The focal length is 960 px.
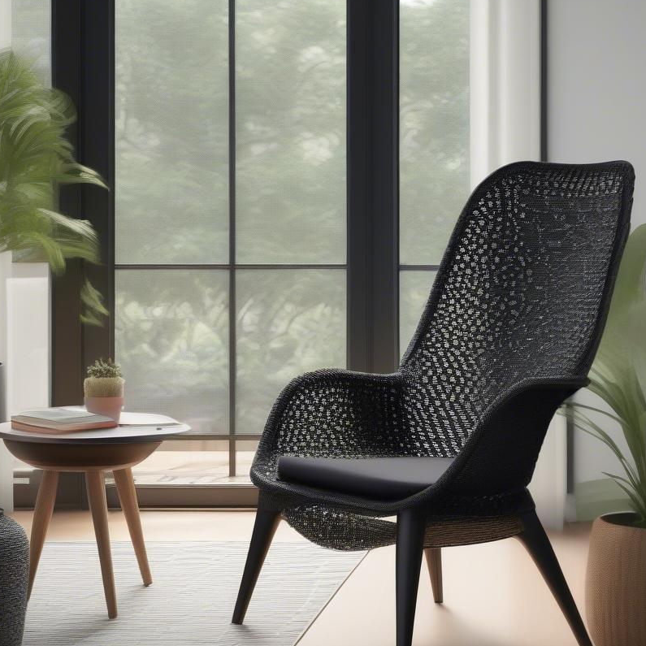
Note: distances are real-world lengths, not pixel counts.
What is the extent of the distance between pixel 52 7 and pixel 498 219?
79.5 inches

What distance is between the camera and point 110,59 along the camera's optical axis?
361 centimetres

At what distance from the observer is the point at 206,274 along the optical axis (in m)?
3.63

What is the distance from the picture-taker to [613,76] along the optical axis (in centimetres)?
339

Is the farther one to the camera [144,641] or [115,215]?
[115,215]

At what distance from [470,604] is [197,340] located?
1566 millimetres

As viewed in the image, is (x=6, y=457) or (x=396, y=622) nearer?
(x=396, y=622)

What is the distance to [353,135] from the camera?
3.60 m

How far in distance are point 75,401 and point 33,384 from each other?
0.17 m

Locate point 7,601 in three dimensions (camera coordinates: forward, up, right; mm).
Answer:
(1977, -573, -648)

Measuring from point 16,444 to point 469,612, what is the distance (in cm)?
121

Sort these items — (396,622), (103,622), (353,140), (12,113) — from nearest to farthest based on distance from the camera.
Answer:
(396,622) → (103,622) → (12,113) → (353,140)

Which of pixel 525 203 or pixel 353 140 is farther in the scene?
pixel 353 140

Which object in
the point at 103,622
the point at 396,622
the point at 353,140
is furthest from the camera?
the point at 353,140

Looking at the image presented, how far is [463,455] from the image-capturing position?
6.28 ft

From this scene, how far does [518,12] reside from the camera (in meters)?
3.32

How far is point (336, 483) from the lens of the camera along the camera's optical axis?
6.68 feet

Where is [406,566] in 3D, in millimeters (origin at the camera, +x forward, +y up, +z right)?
(1904, -484, 166)

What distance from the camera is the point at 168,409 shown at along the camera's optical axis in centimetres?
363

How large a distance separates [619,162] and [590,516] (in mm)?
891

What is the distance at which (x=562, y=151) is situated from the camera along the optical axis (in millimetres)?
3398

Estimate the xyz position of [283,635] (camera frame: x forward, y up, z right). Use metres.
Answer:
(2.23, -0.72, -0.09)

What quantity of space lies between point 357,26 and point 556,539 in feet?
6.47
